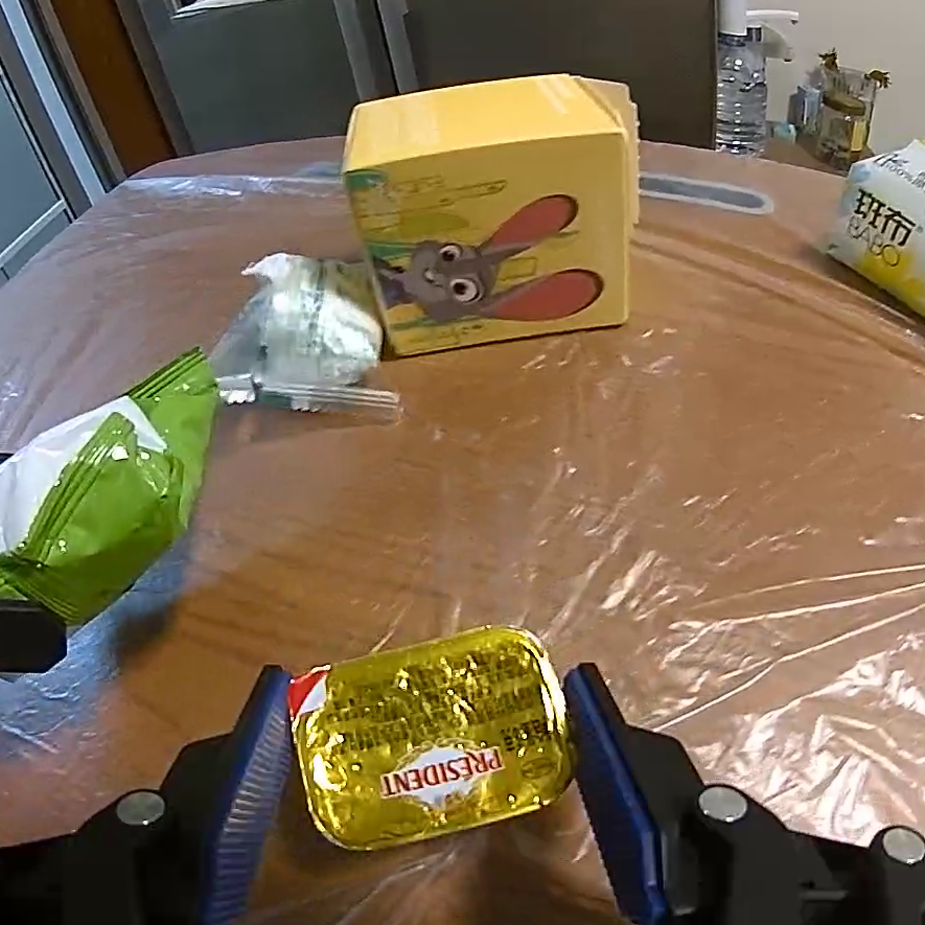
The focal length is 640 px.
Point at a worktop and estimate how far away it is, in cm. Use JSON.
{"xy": [779, 559], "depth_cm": 15.3}
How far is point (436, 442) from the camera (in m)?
0.20
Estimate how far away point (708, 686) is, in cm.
13.9
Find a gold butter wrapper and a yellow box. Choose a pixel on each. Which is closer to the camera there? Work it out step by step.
Gold butter wrapper: pixel (434, 737), depth ≈ 11.0 cm
Yellow box: pixel (496, 214), depth ≈ 17.5 cm
Compare the depths: 11.0 < 17.5
Closer to the camera: gold butter wrapper
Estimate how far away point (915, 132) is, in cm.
103.7
